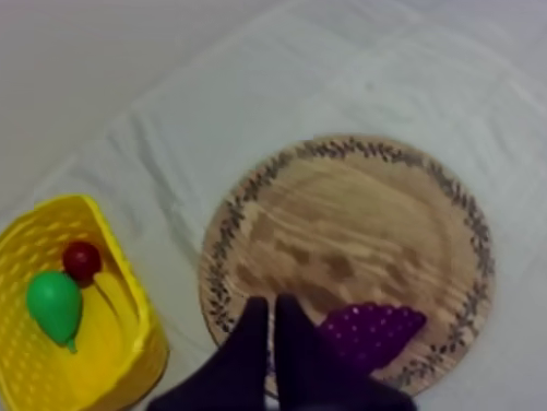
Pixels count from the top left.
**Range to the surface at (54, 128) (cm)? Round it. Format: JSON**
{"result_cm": 57}

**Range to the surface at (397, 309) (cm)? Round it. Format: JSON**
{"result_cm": 42}

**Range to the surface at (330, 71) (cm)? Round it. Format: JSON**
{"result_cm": 63}

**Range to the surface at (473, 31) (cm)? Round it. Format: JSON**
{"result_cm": 60}

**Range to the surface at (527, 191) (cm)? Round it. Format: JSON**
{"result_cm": 45}

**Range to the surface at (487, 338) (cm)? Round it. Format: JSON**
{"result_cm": 38}

